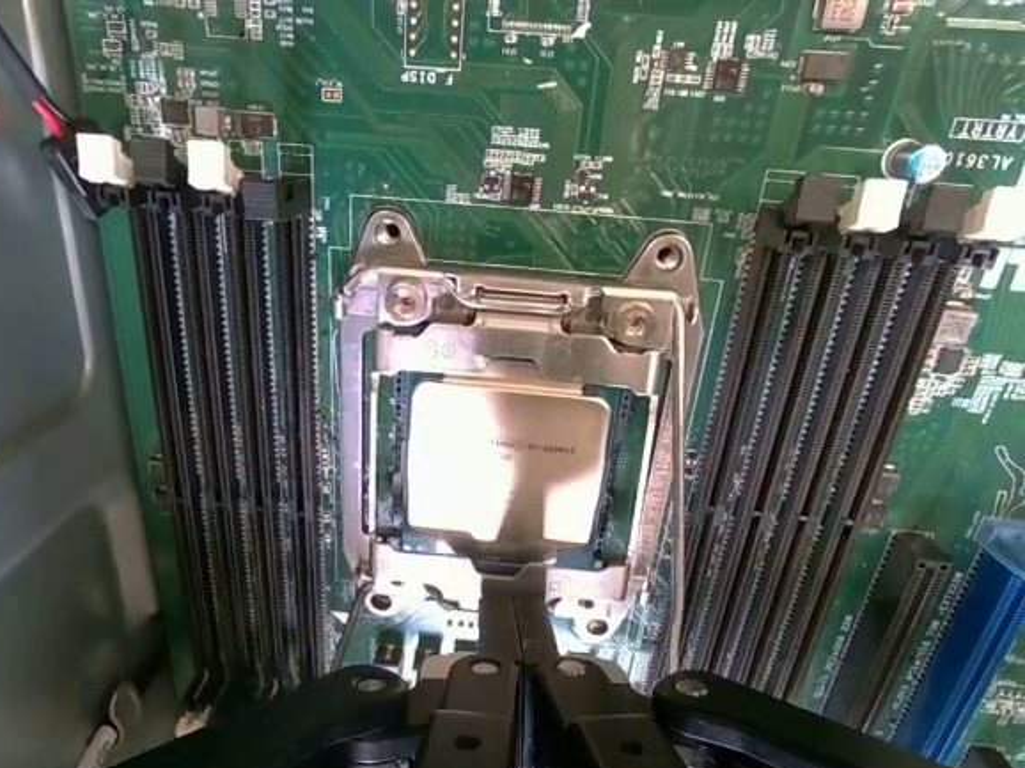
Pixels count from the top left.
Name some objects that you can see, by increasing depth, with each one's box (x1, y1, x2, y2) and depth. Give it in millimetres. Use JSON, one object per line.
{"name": "blue silver capacitor", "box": [881, 138, 949, 184], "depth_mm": 120}
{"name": "black RAM slot", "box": [754, 252, 903, 690], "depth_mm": 133}
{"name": "black RAM slot", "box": [782, 259, 956, 692], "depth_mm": 133}
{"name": "black RAM slot", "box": [685, 245, 796, 669], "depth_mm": 137}
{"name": "black RAM slot", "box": [713, 252, 839, 676], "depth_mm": 139}
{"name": "black RAM slot", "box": [131, 197, 225, 702], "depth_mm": 143}
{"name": "black RAM slot", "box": [266, 206, 328, 679], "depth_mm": 144}
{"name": "black RAM slot", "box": [700, 250, 825, 672], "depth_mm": 145}
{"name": "black RAM slot", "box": [197, 208, 277, 699], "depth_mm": 148}
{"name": "black expansion slot", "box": [122, 177, 325, 704], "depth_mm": 150}
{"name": "black RAM slot", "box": [184, 211, 250, 676], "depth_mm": 152}
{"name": "black expansion slot", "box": [823, 532, 951, 731], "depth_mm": 155}
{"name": "metal CPU socket", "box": [406, 380, 610, 553], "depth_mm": 155}
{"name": "black RAM slot", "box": [727, 252, 864, 681], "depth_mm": 156}
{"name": "black RAM slot", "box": [234, 220, 300, 683], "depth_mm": 157}
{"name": "blue expansion slot", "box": [892, 518, 1025, 764], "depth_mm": 157}
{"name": "black RAM slot", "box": [736, 250, 878, 683], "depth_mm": 164}

